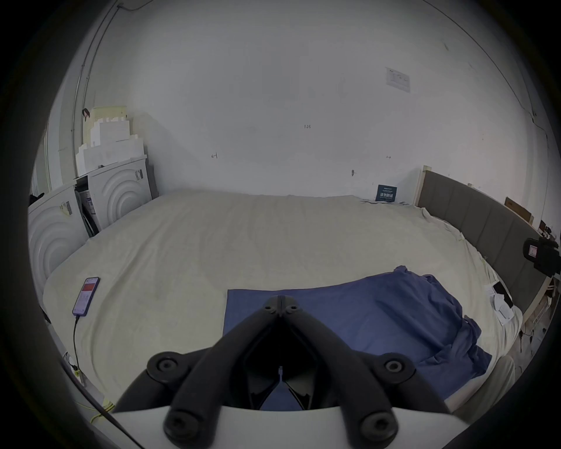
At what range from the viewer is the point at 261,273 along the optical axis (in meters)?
0.435

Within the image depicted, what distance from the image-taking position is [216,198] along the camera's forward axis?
0.983 metres

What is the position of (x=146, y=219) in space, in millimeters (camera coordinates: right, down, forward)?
(-690, -27, 668)

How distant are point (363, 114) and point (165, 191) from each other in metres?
1.654

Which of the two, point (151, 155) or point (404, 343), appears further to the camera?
point (151, 155)

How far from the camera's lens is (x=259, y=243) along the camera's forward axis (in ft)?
1.826

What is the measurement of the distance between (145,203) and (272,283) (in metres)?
1.268

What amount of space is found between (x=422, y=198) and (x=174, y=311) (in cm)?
150.6

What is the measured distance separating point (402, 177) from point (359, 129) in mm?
505

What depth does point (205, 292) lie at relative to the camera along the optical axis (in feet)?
1.189

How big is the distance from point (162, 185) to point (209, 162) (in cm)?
53.4

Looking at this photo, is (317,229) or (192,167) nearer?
(317,229)

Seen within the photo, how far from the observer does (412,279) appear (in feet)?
1.091

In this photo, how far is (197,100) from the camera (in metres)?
0.870

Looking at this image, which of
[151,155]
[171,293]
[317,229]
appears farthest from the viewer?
[151,155]

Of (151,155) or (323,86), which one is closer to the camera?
(323,86)

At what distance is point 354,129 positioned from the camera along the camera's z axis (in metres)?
0.919

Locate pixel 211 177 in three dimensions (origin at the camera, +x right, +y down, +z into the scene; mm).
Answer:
(-521, -354, 1138)

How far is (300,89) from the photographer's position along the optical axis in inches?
32.57

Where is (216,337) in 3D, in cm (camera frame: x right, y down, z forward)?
(-13.0, 22.4, 26.5)

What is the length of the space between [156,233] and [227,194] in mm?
571

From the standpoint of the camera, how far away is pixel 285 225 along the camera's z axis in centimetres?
68.3

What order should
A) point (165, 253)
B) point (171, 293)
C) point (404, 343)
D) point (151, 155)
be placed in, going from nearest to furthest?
point (404, 343) → point (171, 293) → point (165, 253) → point (151, 155)
